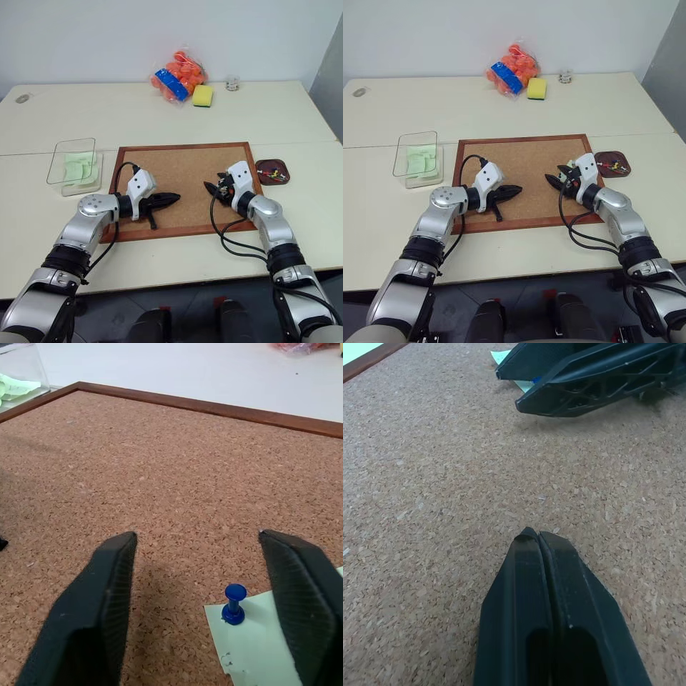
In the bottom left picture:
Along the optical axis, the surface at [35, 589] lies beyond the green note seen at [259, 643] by 0.9 in.
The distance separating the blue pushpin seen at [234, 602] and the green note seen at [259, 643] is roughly 0.6 in.
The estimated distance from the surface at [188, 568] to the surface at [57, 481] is 4.1 in.
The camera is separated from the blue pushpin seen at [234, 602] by 3.4 in.
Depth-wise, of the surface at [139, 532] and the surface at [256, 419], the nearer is the surface at [139, 532].
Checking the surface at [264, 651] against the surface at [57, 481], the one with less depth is the surface at [264, 651].
